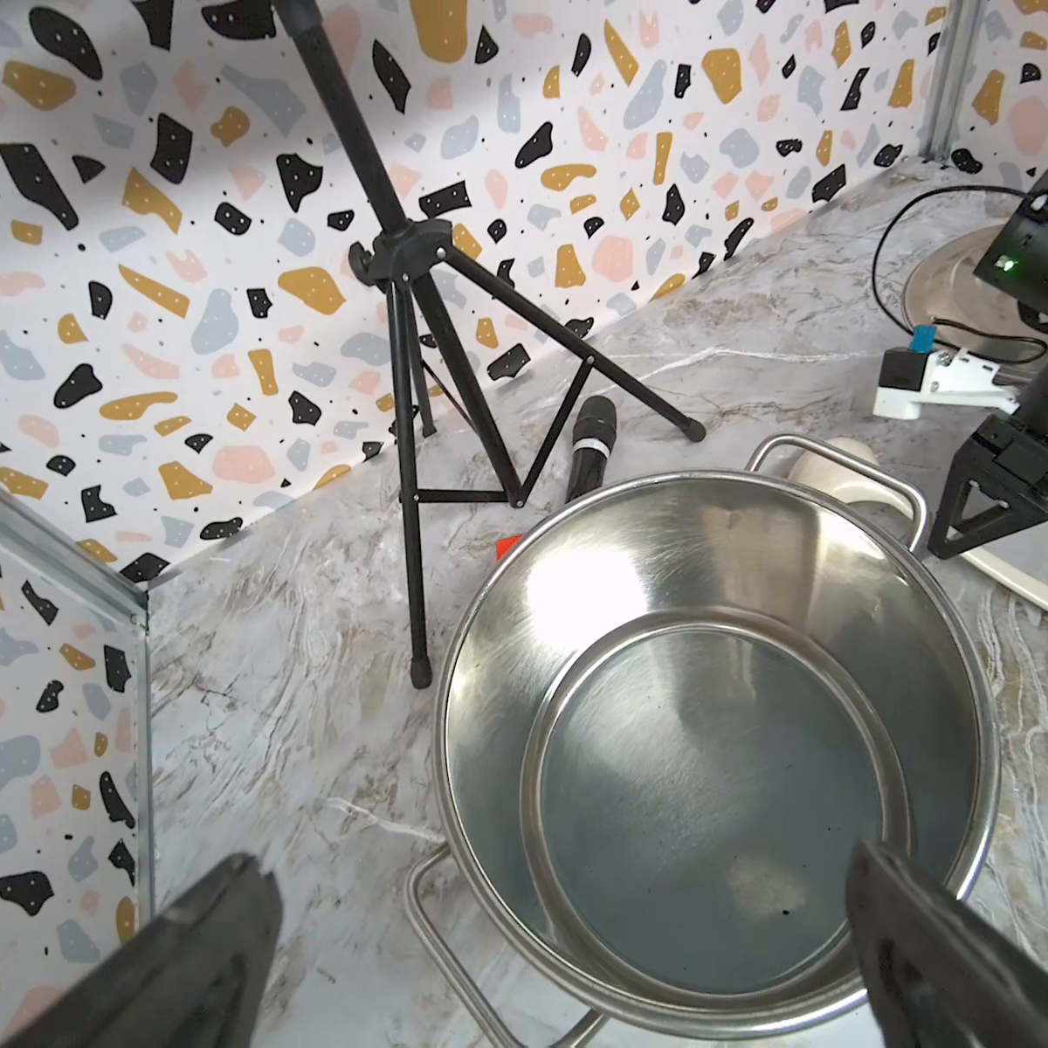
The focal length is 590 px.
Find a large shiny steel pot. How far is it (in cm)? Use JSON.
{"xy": [714, 700], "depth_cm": 45.0}
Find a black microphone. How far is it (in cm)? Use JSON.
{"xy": [598, 420], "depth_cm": 59.5}
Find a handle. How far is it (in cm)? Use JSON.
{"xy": [481, 1010], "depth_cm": 23.1}
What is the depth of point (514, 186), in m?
0.620
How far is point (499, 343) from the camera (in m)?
0.728
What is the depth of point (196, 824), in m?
0.493
